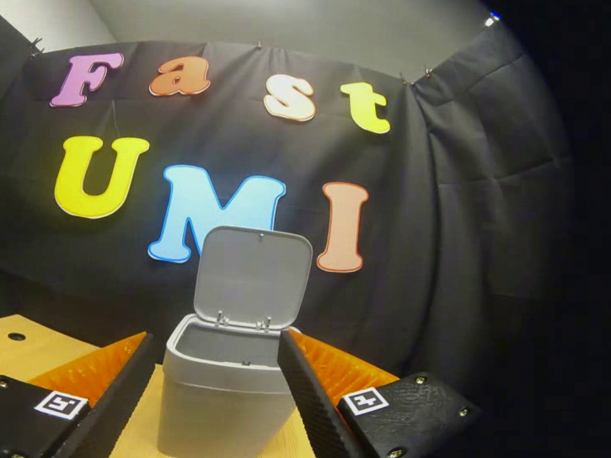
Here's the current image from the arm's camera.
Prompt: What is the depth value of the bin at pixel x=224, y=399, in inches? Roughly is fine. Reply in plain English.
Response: Seen from the camera, the bin at pixel x=224, y=399 lies at a depth of 9 in.

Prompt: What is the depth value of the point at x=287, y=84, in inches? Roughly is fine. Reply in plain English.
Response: Seen from the camera, the point at x=287, y=84 lies at a depth of 32 in.

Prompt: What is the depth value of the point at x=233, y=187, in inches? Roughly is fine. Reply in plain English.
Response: Seen from the camera, the point at x=233, y=187 lies at a depth of 27 in.

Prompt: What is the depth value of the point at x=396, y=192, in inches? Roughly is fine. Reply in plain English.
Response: Seen from the camera, the point at x=396, y=192 lies at a depth of 35 in.

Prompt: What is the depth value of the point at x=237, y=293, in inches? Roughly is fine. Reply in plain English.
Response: Seen from the camera, the point at x=237, y=293 lies at a depth of 17 in.

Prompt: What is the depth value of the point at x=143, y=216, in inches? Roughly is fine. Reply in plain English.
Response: Seen from the camera, the point at x=143, y=216 lies at a depth of 24 in.

